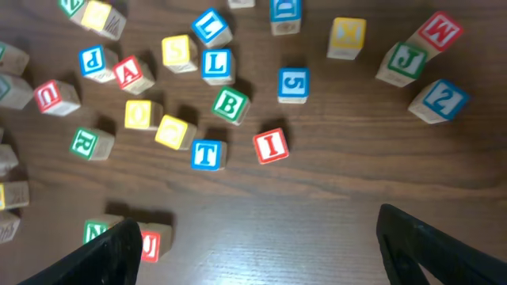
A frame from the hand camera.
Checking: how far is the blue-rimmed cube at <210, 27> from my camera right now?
In camera coordinates, the blue-rimmed cube at <210, 27> has a depth of 274 millimetres.

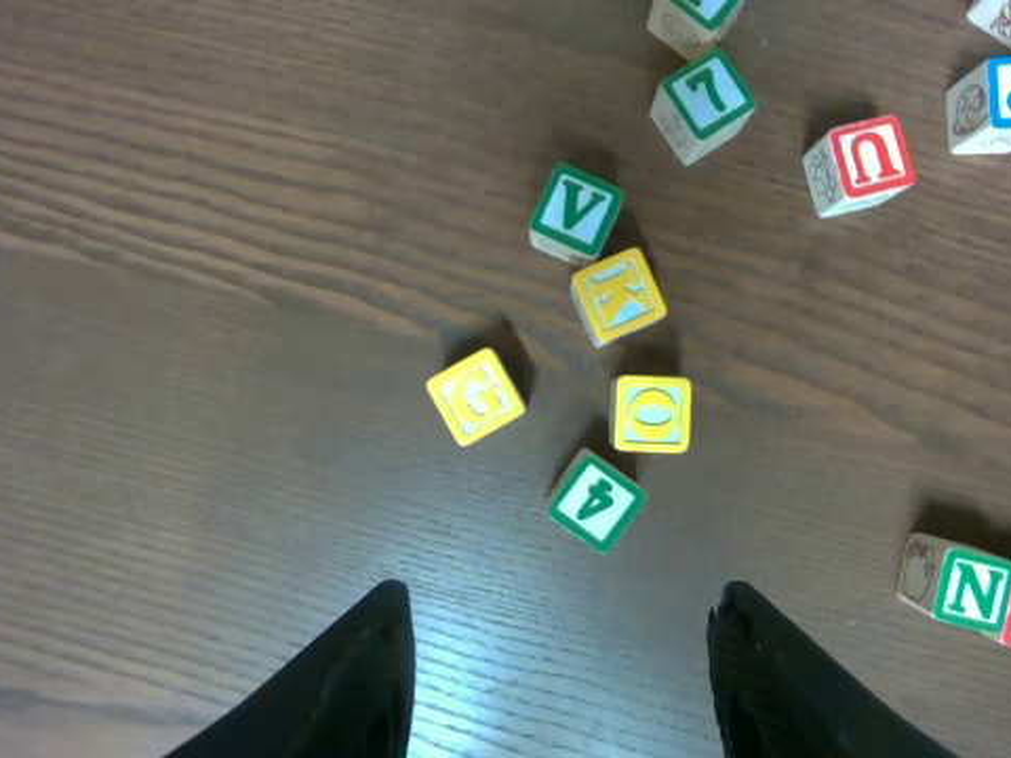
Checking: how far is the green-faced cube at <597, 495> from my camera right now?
In camera coordinates, the green-faced cube at <597, 495> has a depth of 271 millimetres.

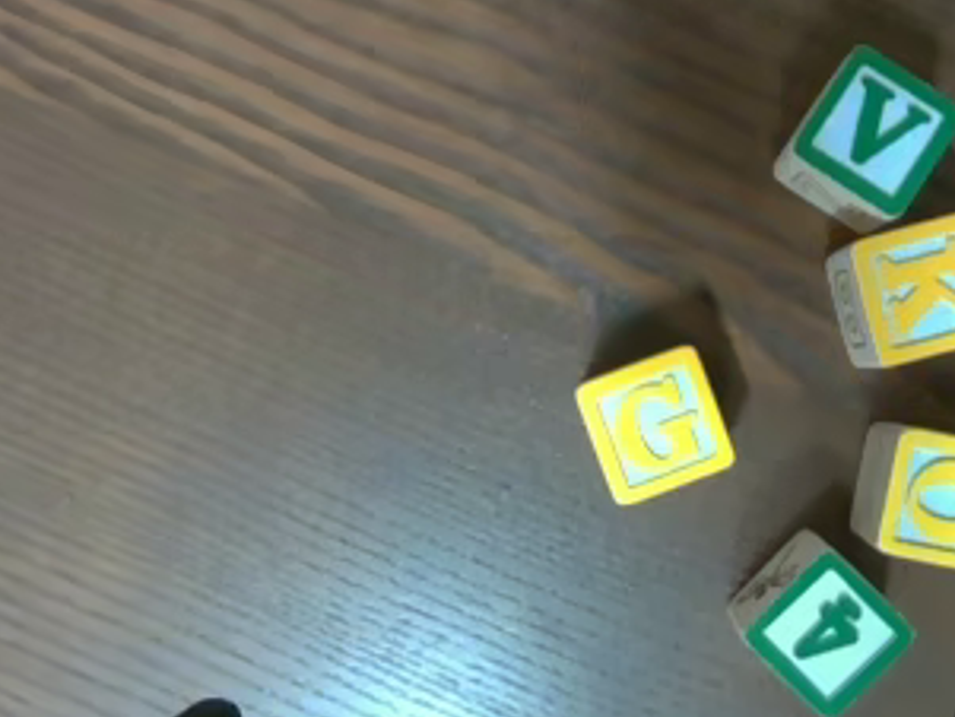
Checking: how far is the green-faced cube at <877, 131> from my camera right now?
In camera coordinates, the green-faced cube at <877, 131> has a depth of 237 millimetres.

